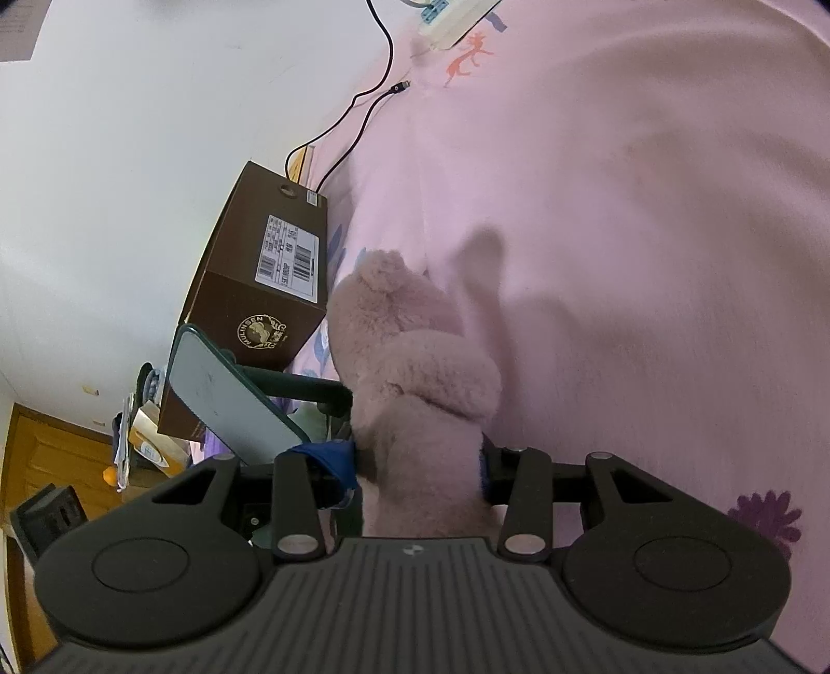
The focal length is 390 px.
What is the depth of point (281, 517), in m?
0.063
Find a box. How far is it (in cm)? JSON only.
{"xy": [258, 298], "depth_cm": 29.7}
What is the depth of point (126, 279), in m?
0.835
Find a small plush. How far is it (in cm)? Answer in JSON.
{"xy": [425, 389], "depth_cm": 11.1}
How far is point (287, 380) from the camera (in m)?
0.203
